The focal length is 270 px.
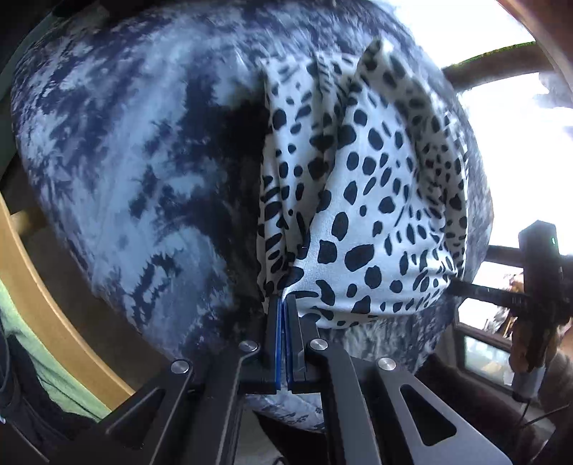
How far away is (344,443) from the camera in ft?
0.12

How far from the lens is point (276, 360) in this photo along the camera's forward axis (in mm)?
72

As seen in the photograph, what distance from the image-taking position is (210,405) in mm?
49

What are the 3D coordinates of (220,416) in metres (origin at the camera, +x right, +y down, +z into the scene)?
(-0.016, 0.041, 0.046)

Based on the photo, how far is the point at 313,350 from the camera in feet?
0.24

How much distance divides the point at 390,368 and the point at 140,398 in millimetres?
71

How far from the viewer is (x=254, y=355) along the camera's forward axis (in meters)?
0.07

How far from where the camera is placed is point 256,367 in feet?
0.23

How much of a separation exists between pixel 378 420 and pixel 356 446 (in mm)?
18

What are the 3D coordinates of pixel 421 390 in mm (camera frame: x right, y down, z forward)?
(37, 41, 52)

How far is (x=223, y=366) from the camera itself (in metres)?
0.06

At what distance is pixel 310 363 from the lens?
0.237 feet

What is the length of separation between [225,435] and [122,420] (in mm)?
27

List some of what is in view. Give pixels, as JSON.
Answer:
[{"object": "blue-and-white mottled bedspread", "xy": [136, 171]}]
